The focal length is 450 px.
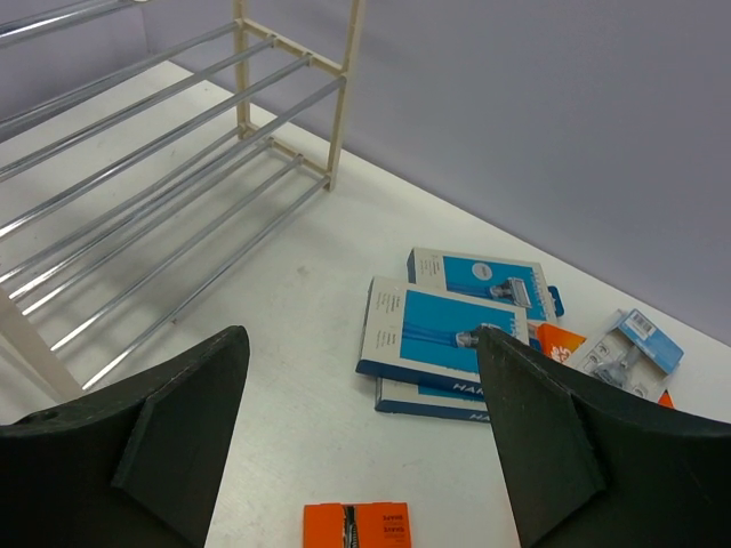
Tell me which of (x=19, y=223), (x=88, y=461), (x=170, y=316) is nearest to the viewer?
(x=88, y=461)

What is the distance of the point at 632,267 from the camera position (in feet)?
2.15

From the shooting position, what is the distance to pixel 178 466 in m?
0.10

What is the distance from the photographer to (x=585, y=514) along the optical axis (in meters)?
0.07

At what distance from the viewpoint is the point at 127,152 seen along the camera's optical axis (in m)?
0.68

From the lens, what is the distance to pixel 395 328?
49.6 centimetres

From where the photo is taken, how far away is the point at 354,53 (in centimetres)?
53.5

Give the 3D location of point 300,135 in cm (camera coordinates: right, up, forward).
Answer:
(-10.7, 23.6, 77.3)

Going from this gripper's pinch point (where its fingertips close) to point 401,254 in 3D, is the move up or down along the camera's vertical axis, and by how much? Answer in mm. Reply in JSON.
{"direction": "up", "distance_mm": 45}

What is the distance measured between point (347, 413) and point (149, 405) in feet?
1.43

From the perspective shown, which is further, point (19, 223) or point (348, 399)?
point (348, 399)

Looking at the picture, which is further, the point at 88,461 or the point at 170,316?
the point at 170,316

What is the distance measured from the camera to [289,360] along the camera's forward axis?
52.4cm

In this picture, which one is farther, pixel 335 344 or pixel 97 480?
pixel 335 344

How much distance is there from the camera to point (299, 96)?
746 mm

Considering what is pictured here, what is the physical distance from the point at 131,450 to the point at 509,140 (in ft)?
2.07

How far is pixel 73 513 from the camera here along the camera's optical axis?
0.213 feet

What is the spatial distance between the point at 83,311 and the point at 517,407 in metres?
0.54

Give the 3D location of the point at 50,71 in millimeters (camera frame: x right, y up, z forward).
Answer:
(-495, 319, 704)

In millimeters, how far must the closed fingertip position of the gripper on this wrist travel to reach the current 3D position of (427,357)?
347

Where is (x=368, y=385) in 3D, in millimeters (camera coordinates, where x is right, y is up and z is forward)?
(6, -131, 522)

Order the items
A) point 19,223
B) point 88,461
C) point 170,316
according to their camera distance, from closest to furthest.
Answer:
point 88,461 → point 19,223 → point 170,316

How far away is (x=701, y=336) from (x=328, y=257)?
0.56 meters

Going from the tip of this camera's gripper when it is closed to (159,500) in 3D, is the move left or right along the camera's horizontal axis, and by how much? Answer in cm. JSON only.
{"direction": "left", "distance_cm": 3.7}

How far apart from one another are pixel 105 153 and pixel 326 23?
14.96 inches

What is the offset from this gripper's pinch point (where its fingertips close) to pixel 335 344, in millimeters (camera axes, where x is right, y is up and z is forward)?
(-31, -68, 398)

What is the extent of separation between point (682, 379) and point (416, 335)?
39.8cm
